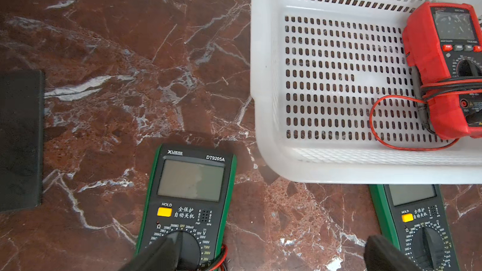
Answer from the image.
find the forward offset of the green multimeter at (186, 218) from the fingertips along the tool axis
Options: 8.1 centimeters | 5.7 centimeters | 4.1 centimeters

8.1 centimeters

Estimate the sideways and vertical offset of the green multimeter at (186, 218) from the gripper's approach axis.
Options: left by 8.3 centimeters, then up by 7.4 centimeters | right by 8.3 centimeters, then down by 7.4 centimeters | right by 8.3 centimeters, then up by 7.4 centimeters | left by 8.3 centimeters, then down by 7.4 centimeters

left by 8.3 centimeters, then down by 7.4 centimeters

